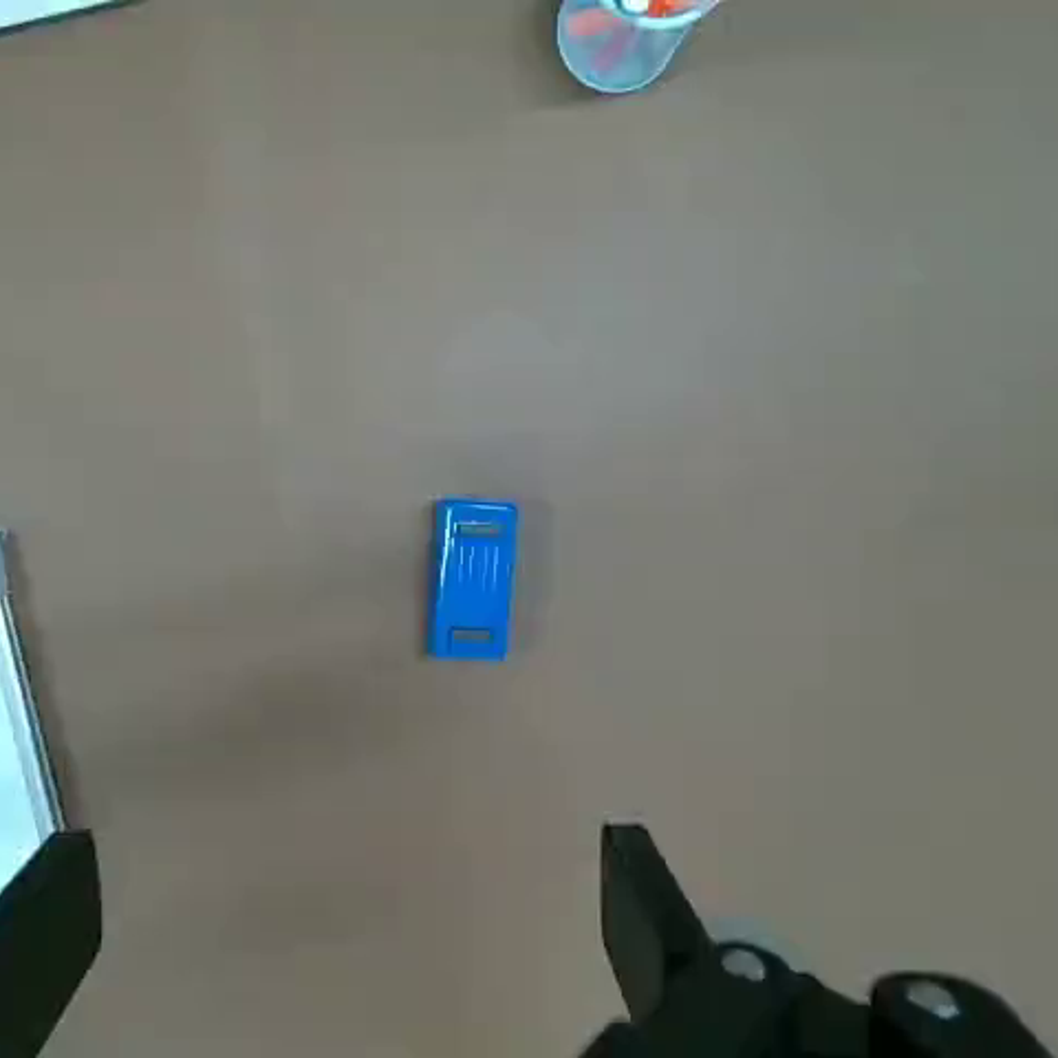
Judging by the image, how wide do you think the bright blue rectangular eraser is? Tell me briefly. roughly 0.053 metres
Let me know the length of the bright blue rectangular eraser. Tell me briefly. Maybe 0.107 metres.
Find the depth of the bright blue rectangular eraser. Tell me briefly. Roughly 0.564 metres from the viewpoint.
